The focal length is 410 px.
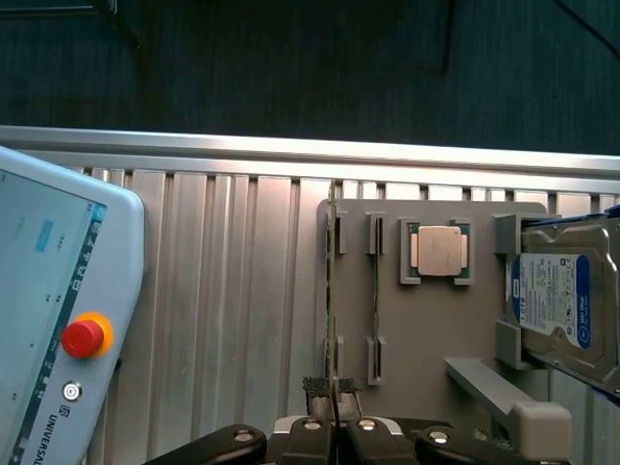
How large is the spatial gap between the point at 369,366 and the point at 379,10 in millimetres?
1223

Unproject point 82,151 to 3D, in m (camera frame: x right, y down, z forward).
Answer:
(-0.219, -0.078, 0.394)

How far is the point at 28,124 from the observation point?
4.045 feet

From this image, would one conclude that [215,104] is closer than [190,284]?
No

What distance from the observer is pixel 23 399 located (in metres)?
0.348

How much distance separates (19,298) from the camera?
1.155ft

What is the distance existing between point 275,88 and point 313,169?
94.1 centimetres

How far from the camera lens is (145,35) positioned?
125.6 centimetres

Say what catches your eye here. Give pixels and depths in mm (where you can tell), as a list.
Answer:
- teach pendant (41, 290): 351 mm
- ram (331, 290)

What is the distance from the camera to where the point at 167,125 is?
4.036 ft

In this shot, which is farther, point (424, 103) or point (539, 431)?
point (424, 103)

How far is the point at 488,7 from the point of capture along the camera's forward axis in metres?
1.264

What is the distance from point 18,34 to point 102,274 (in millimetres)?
1341

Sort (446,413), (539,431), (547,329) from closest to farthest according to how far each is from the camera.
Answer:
1. (539,431)
2. (547,329)
3. (446,413)

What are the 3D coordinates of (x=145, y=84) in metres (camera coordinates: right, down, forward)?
(-0.501, -0.449, 1.241)

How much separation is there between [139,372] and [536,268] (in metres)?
0.353

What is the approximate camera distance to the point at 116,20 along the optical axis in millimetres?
1125

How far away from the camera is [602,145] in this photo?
1.233 metres
